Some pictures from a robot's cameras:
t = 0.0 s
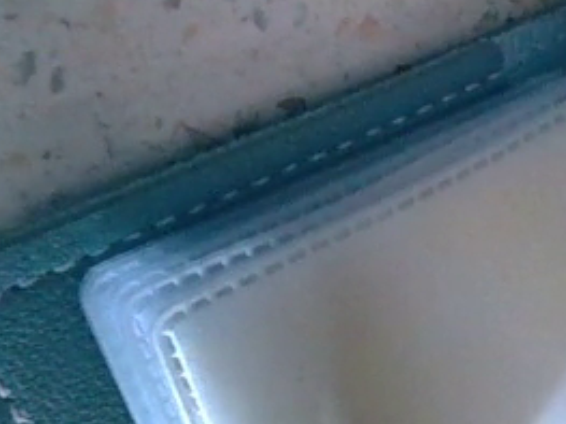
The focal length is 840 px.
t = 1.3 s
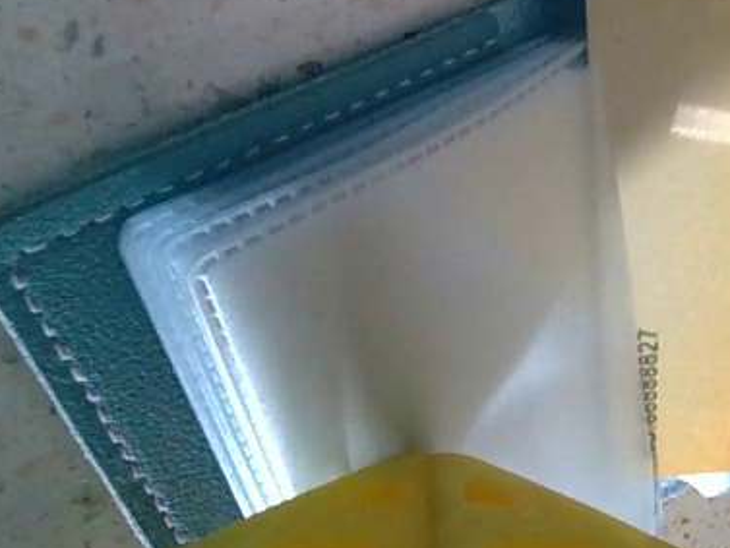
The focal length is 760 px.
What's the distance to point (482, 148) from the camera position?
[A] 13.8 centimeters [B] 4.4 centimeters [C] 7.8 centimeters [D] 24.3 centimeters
C

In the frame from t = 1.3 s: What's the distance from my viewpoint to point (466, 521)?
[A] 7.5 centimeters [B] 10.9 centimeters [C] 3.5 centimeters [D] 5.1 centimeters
A

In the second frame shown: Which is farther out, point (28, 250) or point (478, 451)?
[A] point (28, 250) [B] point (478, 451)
B

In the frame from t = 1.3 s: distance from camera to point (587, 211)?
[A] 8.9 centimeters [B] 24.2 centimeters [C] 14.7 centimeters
A

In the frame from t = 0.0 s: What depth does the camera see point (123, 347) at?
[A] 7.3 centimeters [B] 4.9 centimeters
A

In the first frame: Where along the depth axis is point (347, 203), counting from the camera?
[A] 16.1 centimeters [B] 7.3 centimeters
B

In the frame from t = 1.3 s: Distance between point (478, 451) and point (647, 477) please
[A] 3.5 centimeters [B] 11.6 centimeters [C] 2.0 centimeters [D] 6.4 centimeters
A

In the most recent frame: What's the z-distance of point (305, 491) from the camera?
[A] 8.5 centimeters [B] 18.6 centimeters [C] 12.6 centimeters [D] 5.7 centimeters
A

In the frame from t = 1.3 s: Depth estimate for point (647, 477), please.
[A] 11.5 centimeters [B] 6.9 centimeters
A

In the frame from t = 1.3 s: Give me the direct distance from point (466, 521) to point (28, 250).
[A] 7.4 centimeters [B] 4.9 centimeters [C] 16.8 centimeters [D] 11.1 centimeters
B

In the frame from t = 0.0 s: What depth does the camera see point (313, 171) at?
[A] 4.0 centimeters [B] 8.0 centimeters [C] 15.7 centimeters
B

